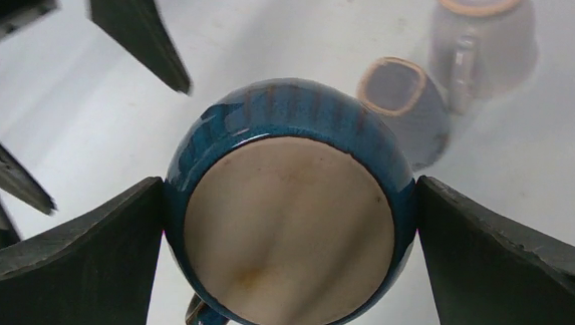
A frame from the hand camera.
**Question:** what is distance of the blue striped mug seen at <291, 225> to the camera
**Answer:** 12.2 cm

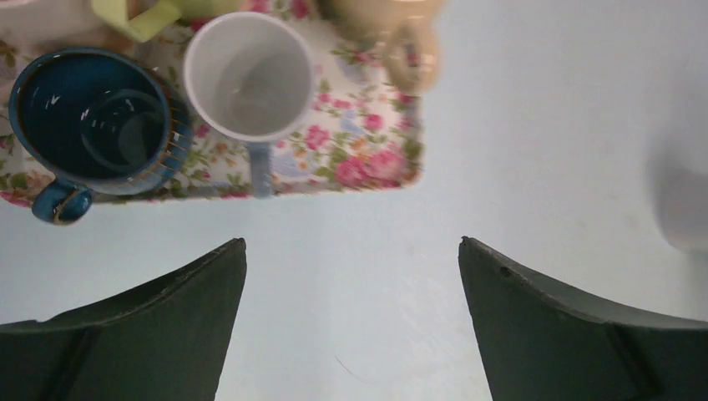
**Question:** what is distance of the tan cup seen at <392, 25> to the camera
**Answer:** 22.5 cm

